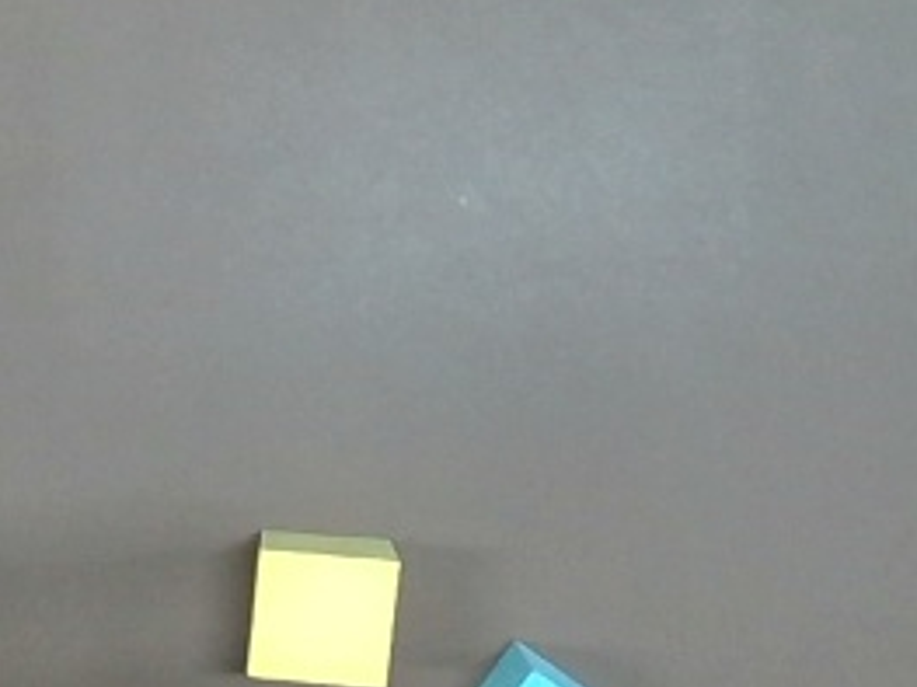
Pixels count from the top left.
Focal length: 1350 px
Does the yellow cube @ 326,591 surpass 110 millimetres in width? No
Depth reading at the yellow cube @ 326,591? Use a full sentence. Measured from the camera, the yellow cube @ 326,591 is 603 millimetres away.
